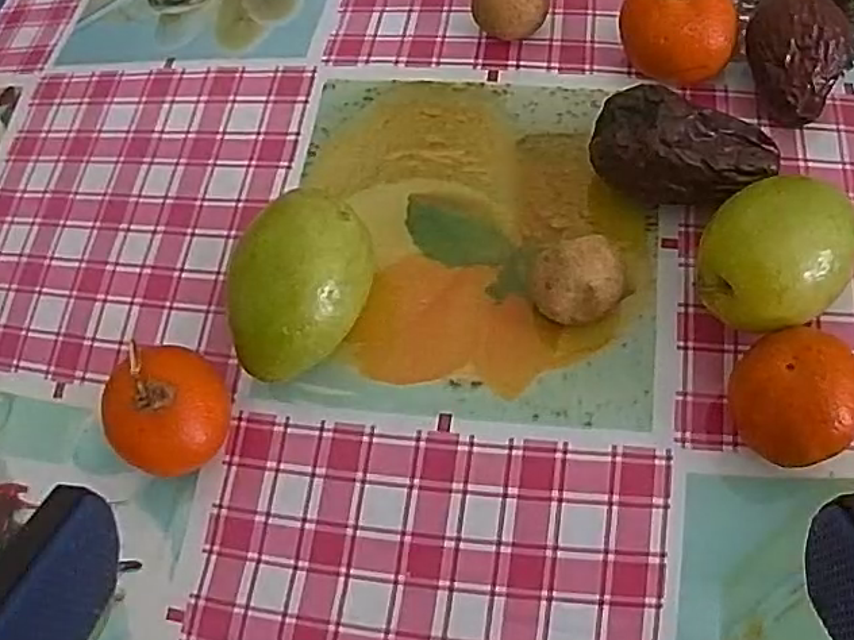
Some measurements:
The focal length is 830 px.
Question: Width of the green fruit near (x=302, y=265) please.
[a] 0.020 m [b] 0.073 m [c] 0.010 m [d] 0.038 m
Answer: d

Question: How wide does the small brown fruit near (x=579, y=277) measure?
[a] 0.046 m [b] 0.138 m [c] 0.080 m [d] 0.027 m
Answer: d

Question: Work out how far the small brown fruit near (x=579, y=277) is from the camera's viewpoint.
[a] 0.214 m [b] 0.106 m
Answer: a

